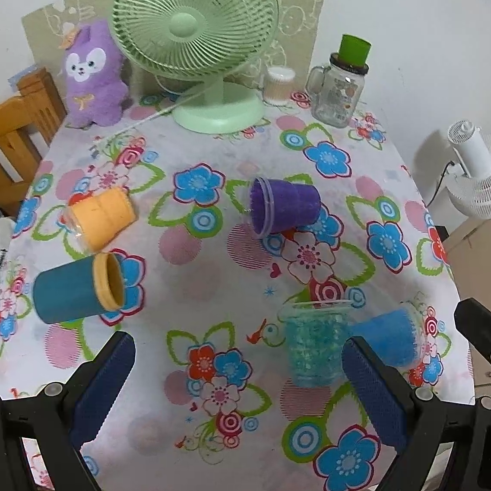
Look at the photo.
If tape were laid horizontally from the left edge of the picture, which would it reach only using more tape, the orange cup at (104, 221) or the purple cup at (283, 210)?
The purple cup.
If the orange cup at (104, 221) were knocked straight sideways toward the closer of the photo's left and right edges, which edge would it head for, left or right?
Left.
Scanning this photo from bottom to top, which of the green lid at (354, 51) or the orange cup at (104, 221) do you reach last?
The green lid.
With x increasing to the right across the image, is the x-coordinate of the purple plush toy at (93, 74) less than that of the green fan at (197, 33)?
Yes.
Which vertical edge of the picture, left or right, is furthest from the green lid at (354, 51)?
Left.
